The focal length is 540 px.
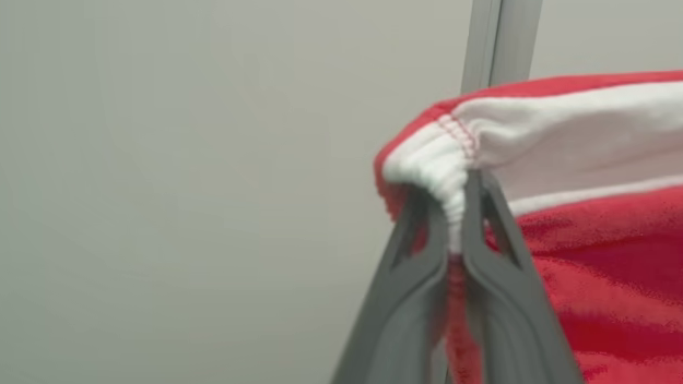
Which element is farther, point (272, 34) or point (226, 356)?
point (226, 356)

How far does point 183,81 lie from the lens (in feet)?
1.445

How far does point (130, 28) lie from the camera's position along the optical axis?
1.378ft

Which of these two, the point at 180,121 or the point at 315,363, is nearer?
the point at 180,121

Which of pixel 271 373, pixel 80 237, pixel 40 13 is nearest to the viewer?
pixel 40 13

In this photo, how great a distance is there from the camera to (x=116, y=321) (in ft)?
1.643

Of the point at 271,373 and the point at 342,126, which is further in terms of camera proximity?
the point at 271,373

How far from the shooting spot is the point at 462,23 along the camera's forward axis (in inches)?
18.21

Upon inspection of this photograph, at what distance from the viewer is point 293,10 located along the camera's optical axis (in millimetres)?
433

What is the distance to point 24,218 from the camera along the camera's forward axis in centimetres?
45.8

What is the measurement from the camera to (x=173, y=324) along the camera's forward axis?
1.678 ft

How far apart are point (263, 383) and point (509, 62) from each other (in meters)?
0.387

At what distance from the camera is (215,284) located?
0.506 m

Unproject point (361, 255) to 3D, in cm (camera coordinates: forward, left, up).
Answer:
(52.6, -2.1, -6.0)

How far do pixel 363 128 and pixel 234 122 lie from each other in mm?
106

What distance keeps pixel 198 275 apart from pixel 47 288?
10.8 cm

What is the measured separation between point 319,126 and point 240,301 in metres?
0.174

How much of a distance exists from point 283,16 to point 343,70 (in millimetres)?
64

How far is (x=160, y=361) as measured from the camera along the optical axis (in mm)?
522

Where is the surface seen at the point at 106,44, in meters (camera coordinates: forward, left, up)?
(0.422, 0.165, 0.108)

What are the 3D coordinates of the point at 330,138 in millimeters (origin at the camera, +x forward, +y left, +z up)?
(479, 8, 49)

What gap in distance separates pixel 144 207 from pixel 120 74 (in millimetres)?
107

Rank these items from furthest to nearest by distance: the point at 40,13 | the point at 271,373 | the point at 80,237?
the point at 271,373 → the point at 80,237 → the point at 40,13
